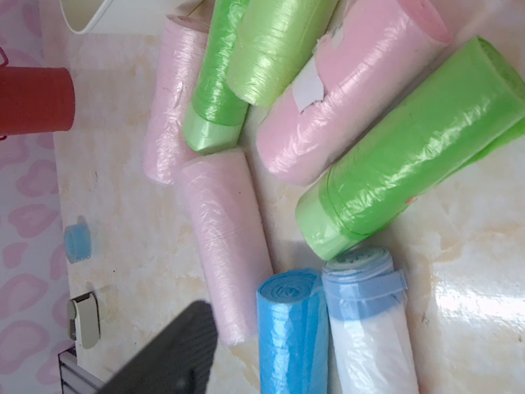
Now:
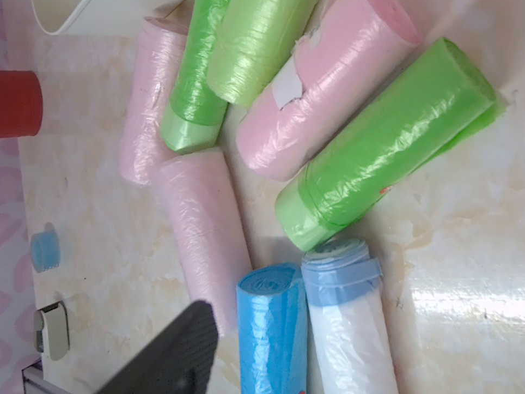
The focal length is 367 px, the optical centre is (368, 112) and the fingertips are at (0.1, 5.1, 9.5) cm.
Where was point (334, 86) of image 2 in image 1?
[357, 88]
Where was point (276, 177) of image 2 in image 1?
[297, 181]
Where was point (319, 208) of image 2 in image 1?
[341, 217]
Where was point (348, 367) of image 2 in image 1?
[370, 385]
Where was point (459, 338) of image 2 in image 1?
[490, 360]
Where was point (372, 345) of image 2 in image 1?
[396, 363]
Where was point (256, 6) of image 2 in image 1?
[276, 3]
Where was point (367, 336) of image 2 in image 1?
[391, 354]
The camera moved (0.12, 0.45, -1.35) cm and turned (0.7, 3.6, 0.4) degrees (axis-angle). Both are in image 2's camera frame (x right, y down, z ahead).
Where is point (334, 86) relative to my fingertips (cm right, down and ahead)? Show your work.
In image 1: (357, 88)
Lens distortion: small
Corrected for the turn = (357, 88) rotated by (-0.7, -3.6, -0.4) degrees = (334, 93)
Shift in y = 93 - 86 = 7 px, too small to triangulate
Depth by eye ≈ 20.6 cm
Right of the camera ≈ -1.9 cm
Down from the camera ≈ -1.3 cm
From the fingertips = (right, down, depth) - fingertips = (-1.9, -1.3, 20.6) - (0.1, 5.1, 9.5) = (-2.0, -6.4, 11.1) cm
Between the fingers? no
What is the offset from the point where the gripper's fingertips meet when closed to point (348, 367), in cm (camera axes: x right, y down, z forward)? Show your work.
In image 1: (370, 385)
Lens distortion: small
Corrected for the turn = (370, 385) rotated by (-0.7, -3.6, -0.4) degrees = (349, 393)
Shift in y = 393 - 367 = 26 px
Pixels from centre = 393 - 112 = 281 px
Depth = (focal length · move down - pixels from centre · move ahead) / shift = (367 · 0.45 - 281 · (-1.35)) / 26 = (165.15 - (-379.35)) / 26 = 544.5 / 26 = 20.9 cm
Right of the camera ≈ -1.2 cm
Down from the camera ≈ 13.6 cm
From the fingertips = (right, down, depth) - fingertips = (-1.2, 13.6, 20.9) - (0.1, 5.1, 9.5) = (-1.3, 8.5, 11.4) cm
Between the fingers? no
